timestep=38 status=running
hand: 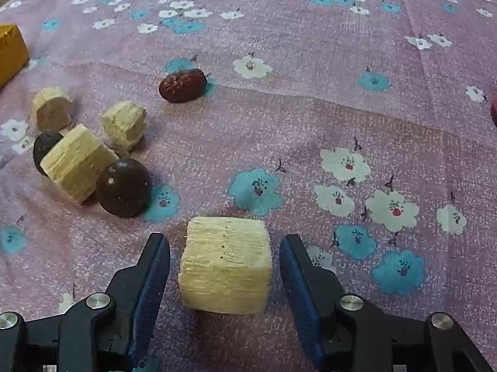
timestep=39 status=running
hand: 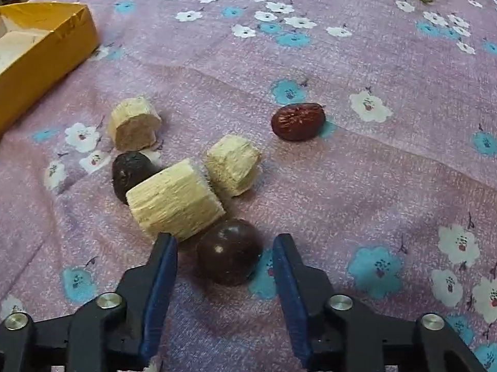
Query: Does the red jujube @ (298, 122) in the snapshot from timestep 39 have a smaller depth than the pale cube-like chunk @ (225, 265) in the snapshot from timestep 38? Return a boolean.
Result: False
